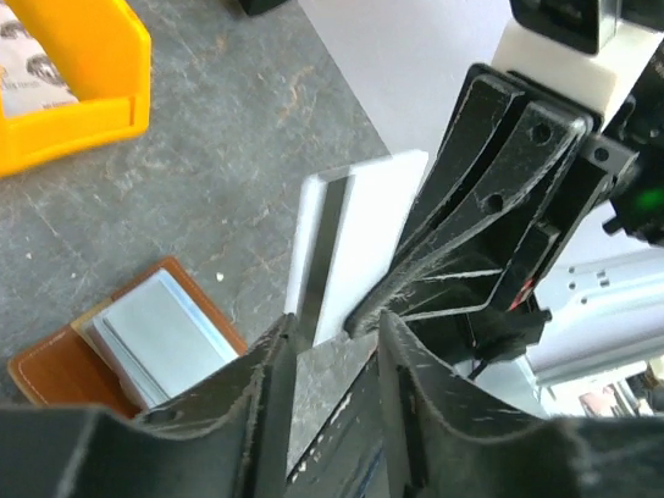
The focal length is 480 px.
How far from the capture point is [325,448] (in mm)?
384

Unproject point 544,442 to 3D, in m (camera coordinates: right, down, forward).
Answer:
(0.022, 0.020, 0.047)

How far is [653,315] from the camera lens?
0.711m

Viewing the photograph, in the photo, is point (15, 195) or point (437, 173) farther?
point (15, 195)

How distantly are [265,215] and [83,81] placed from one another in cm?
18.5

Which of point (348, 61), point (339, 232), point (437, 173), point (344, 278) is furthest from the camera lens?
point (348, 61)

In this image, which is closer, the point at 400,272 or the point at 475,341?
the point at 400,272

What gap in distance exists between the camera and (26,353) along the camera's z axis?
0.827 ft

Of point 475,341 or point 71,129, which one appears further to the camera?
point 475,341

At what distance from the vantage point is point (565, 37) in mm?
188

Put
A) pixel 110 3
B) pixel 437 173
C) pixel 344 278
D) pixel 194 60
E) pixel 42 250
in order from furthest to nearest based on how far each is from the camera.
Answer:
pixel 194 60, pixel 110 3, pixel 42 250, pixel 437 173, pixel 344 278

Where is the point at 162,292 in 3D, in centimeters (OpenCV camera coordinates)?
(-11.4, 2.9, 32.4)

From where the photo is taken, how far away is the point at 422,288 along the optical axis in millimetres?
219

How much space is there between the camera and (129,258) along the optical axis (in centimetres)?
32.7

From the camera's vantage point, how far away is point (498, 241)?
22.2 cm

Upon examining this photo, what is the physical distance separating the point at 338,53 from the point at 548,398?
0.676 m

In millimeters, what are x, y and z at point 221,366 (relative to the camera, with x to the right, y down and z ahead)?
(-23, 25, 100)

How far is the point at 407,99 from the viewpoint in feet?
2.511

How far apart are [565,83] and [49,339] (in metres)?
0.287

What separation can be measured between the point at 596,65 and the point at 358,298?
5.20 inches

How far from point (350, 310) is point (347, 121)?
0.538 m

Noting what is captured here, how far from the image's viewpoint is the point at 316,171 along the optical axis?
569 millimetres

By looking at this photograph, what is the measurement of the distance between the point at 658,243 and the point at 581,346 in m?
0.553
